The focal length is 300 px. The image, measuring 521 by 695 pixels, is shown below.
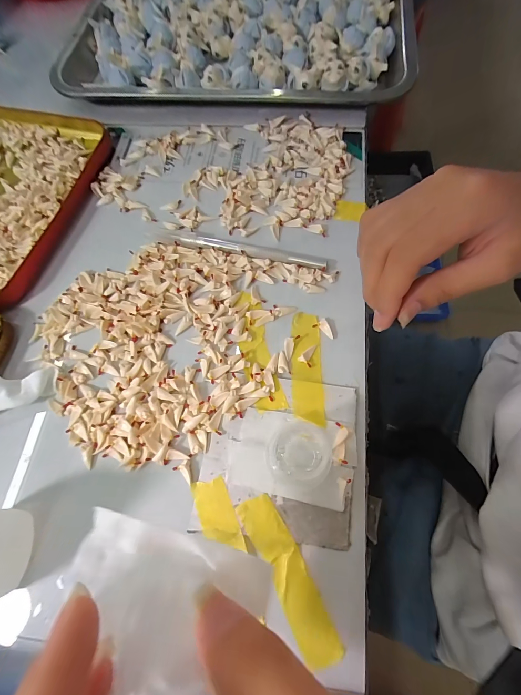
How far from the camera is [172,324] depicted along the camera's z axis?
227 millimetres

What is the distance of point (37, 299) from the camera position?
0.834ft

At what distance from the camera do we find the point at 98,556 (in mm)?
111

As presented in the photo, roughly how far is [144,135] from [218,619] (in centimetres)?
38.1

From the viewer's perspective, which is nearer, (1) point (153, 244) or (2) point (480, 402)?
(1) point (153, 244)

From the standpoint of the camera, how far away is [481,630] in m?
0.23

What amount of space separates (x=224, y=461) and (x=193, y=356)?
0.07 meters

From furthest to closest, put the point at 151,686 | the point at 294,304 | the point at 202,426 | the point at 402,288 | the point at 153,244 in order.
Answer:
the point at 153,244 → the point at 294,304 → the point at 202,426 → the point at 402,288 → the point at 151,686

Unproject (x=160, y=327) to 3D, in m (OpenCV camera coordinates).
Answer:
(-0.072, -0.014, 0.227)

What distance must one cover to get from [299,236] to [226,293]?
77 mm

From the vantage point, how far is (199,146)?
0.30 m

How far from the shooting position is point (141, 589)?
105mm

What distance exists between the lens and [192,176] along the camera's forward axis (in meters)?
0.28

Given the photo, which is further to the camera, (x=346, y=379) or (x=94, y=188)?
(x=94, y=188)

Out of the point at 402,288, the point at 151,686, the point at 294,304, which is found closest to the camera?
the point at 151,686

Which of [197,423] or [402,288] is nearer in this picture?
[402,288]

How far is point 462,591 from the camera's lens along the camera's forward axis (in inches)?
9.48

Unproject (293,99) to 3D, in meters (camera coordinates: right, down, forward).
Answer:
(0.031, -0.224, 0.281)

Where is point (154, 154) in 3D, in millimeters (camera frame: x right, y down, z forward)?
(-97, -178, 293)

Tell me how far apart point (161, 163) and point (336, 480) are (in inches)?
12.03

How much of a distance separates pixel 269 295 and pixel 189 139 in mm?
184

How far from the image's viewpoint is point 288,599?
0.514 ft
